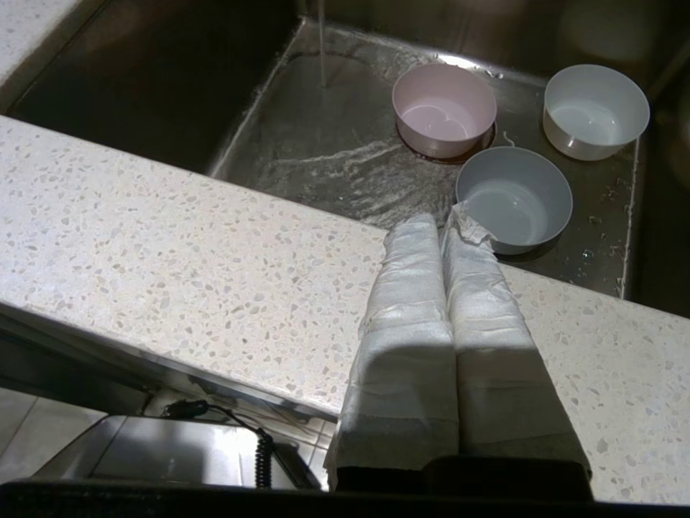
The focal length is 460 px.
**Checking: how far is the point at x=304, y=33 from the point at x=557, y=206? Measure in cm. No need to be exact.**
40

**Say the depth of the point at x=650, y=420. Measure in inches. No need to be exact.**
8

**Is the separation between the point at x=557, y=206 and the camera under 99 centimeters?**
Yes

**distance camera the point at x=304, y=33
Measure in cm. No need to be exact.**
62

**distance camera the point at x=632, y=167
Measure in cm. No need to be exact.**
50

